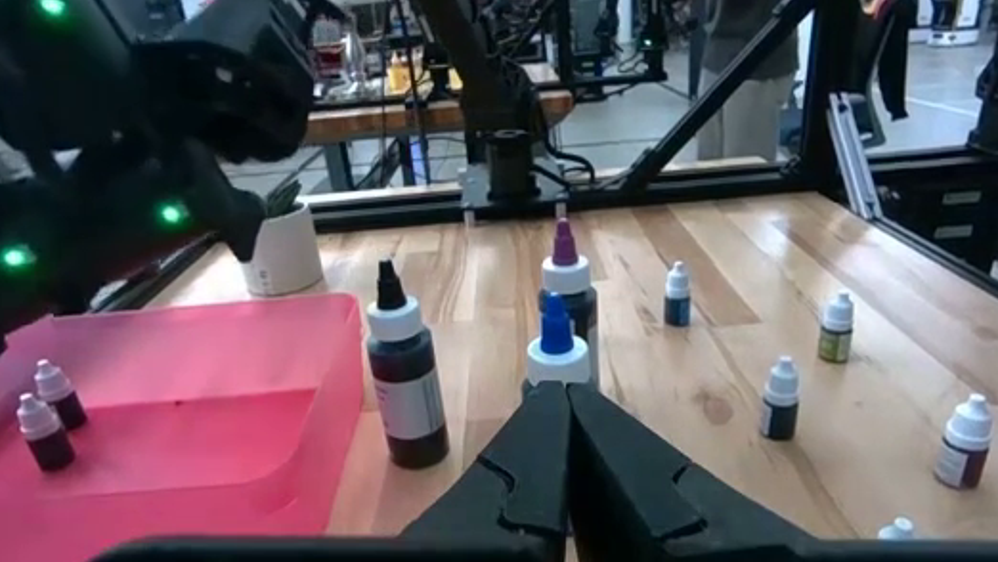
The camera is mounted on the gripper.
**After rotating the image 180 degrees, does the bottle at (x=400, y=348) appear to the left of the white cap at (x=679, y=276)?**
no

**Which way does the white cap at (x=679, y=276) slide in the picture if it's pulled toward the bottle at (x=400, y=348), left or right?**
left

